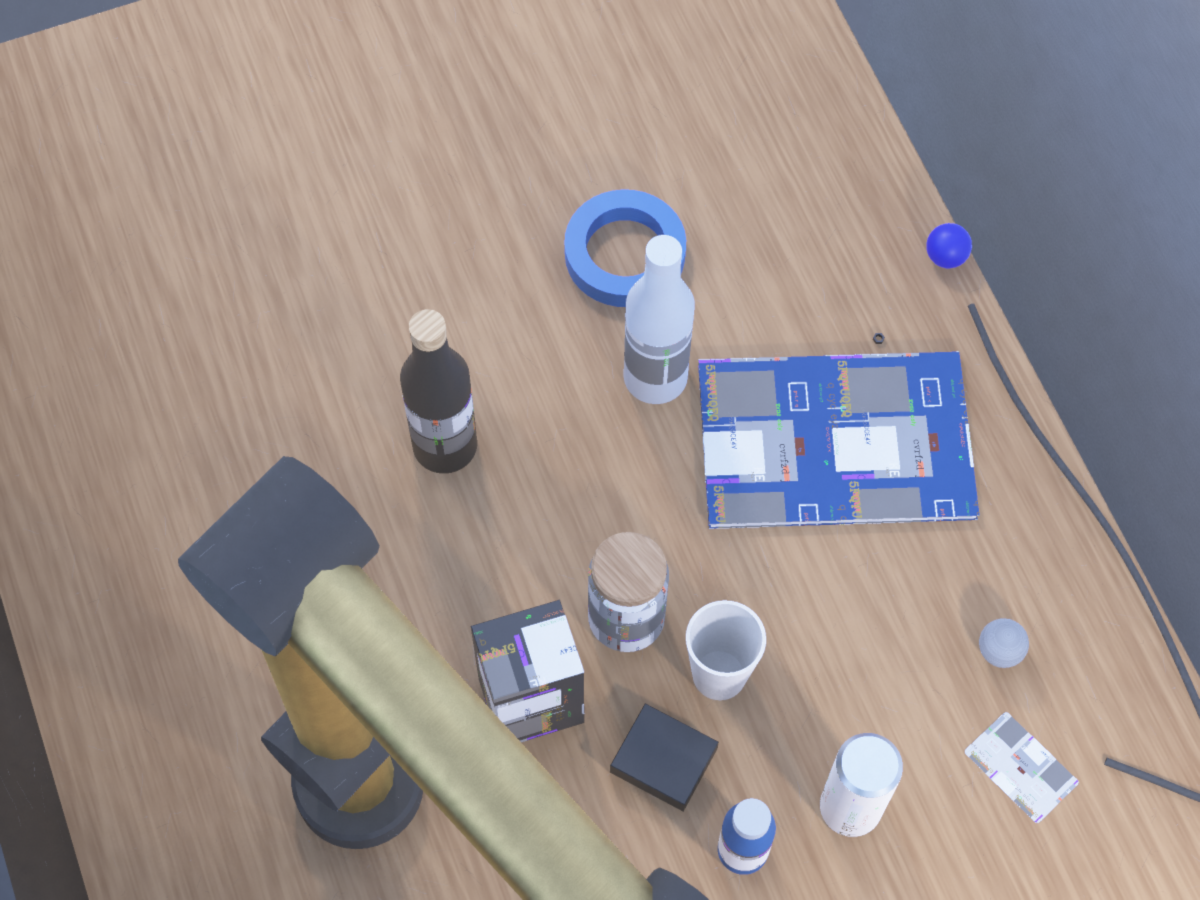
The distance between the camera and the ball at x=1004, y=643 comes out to 5.8 ft.
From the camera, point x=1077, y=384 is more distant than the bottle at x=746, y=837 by 2.6 ft.
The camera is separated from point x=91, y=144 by 6.7 ft.
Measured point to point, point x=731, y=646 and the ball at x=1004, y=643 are 0.8 ft apart.
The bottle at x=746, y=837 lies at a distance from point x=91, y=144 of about 3.1 ft.
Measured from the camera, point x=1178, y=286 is 6.9 ft away.
